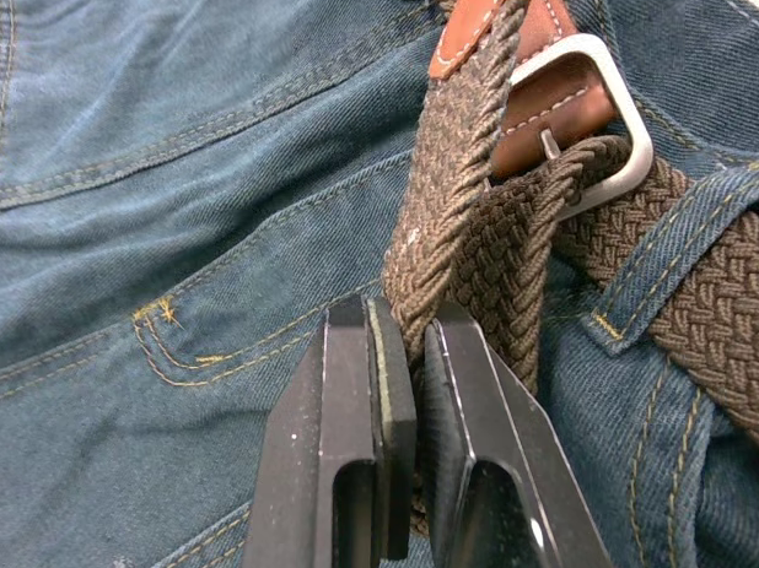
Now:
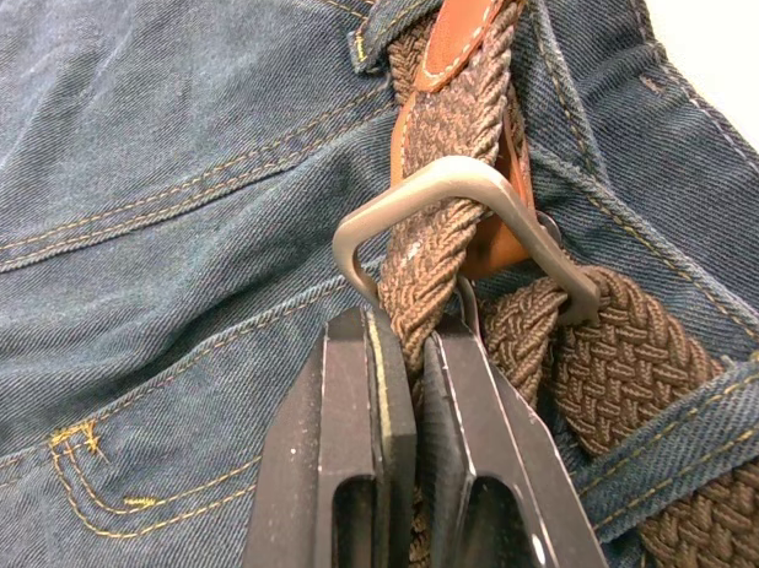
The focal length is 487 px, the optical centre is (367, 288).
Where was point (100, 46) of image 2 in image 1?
[179, 9]
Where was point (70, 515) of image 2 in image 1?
[150, 373]
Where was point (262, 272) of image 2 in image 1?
[323, 159]
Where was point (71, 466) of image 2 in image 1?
[151, 335]
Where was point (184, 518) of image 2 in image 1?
[248, 365]
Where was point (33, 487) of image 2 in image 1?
[119, 354]
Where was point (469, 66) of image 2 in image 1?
moved
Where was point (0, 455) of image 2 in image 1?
[89, 332]
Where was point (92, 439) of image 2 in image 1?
[168, 312]
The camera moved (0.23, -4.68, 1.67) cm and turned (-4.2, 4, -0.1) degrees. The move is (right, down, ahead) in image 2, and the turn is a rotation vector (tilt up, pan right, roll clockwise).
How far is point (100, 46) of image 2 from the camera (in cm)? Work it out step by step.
Same point in image 1: (179, 9)
Lens distortion: small
Without the rotation = (179, 9) rotated by (4.2, -4, 0.1) degrees = (129, -51)
Parallax in y = -51 - 46 = -97 px
Pixels from centre = -51 - 288 = -339 px
Depth = (focal length · move down - pixels from centre · move ahead) / parallax = (487 · (-4.68) - (-339) · 1.67) / (-97) = (-2279.16 - (-566.13)) / (-97) = -1713.03 / (-97) = 17.7 cm
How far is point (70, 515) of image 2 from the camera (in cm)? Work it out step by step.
Same point in image 1: (150, 373)
Lens distortion: small
Without the rotation = (150, 373) rotated by (4.2, -4, 0.1) degrees = (110, 338)
Parallax in y = 338 - 515 = -177 px
Pixels from centre = 338 - 288 = 50 px
Depth = (focal length · move down - pixels from centre · move ahead) / parallax = (487 · (-4.68) - 50 · 1.67) / (-177) = (-2279.16 - 83.5) / (-177) = -2362.66 / (-177) = 13.3 cm
